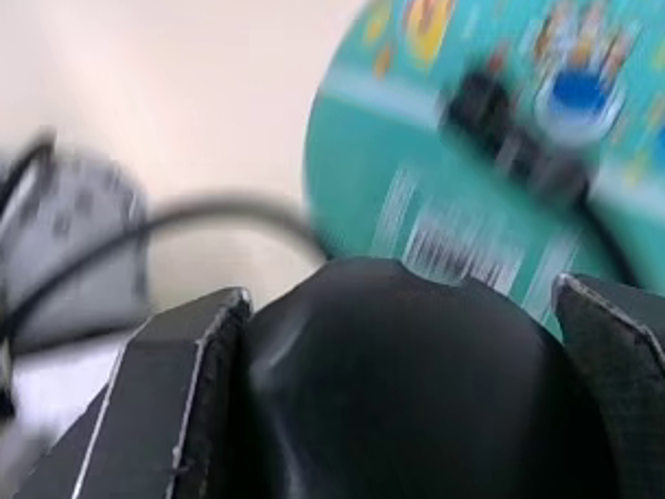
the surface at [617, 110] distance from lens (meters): 0.223
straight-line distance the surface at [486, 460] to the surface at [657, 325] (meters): 0.019
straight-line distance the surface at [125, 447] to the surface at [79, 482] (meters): 0.004
